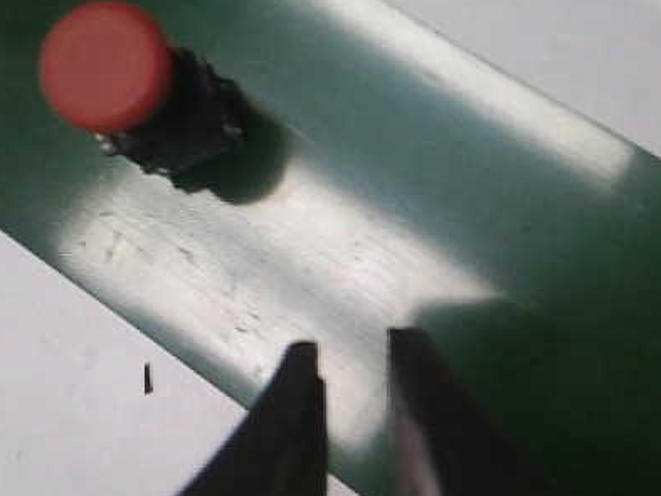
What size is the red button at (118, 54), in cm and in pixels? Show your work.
Actual size ≈ 3.5 cm
Endpoints: (59, 114), (153, 20)
Apparent size = √((153 − 59)² + (114 − 20)²) = 133 px
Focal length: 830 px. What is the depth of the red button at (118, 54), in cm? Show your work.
Depth = focal length × actual size / apparent size = 830 × 3.5 / 133 = 21.8 cm
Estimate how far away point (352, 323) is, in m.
0.28
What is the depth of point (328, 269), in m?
0.28
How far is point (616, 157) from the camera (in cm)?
27.6
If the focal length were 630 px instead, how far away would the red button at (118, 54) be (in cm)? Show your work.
Depth = focal length × actual size / apparent size = 630 × 3.5 / 133 = 16.6 cm
